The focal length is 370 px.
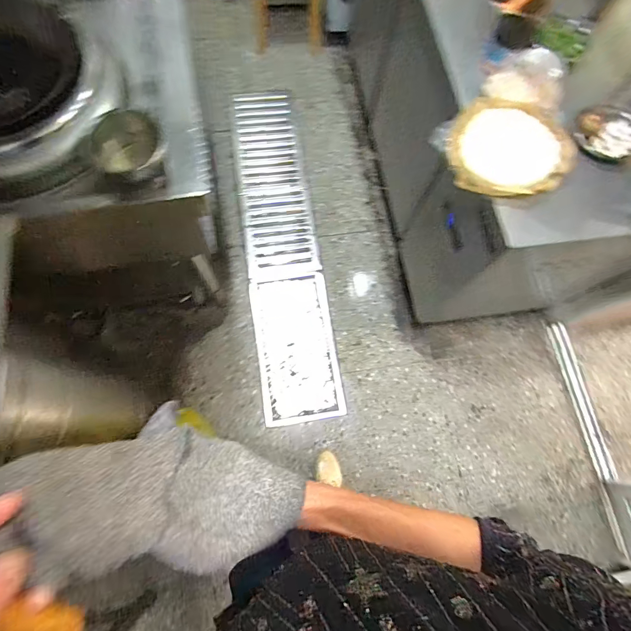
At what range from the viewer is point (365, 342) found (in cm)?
138.2

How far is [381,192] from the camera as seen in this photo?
1532 mm

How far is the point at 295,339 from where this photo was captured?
4.556ft

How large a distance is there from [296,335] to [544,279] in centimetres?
87.7

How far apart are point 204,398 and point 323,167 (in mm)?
1042

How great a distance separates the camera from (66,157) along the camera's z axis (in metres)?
0.75

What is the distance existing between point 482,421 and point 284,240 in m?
1.00

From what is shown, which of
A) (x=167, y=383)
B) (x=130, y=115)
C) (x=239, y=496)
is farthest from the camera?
(x=167, y=383)

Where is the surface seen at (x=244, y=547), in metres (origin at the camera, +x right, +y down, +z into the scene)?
(-0.057, 0.186, 0.299)

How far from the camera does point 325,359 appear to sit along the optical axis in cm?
136.3

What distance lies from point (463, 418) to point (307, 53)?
5.432 ft

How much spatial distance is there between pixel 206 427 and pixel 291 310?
22.49 inches

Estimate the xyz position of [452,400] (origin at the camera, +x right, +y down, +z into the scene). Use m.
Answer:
(0.489, 0.301, 1.326)

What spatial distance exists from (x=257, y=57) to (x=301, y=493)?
183.4 centimetres

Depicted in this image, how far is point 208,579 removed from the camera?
1.18 meters

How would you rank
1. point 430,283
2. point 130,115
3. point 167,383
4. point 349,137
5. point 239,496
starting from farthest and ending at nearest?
point 349,137 → point 167,383 → point 430,283 → point 130,115 → point 239,496

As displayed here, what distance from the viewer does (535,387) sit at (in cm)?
136.1

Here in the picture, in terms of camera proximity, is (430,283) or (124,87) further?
(430,283)

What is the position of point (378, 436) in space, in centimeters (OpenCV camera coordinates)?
(21.9, 41.9, 129.2)

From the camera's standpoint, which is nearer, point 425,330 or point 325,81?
point 425,330

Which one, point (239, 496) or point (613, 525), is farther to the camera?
point (613, 525)

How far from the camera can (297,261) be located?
1491mm

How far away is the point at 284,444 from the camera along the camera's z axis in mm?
1279
